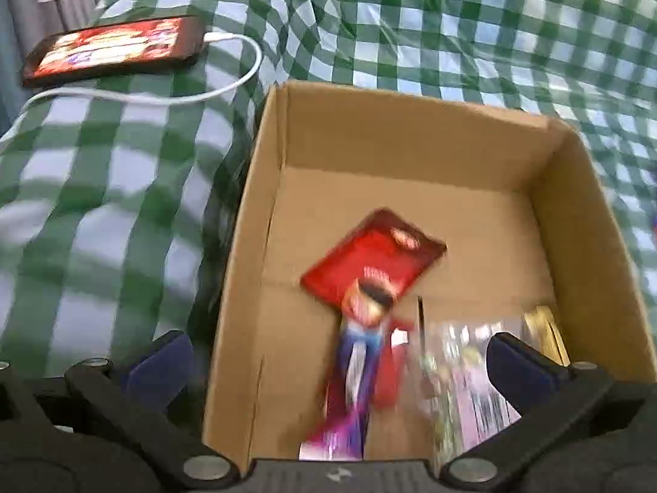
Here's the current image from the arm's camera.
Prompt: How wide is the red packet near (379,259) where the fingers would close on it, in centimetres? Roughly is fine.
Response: 7 centimetres

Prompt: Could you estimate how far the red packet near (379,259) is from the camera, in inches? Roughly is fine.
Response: 15 inches

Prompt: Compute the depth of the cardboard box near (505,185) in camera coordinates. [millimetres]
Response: 449 millimetres

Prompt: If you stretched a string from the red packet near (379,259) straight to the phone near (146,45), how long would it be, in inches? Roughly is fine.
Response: 10 inches

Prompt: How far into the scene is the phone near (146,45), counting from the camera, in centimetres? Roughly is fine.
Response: 32 centimetres

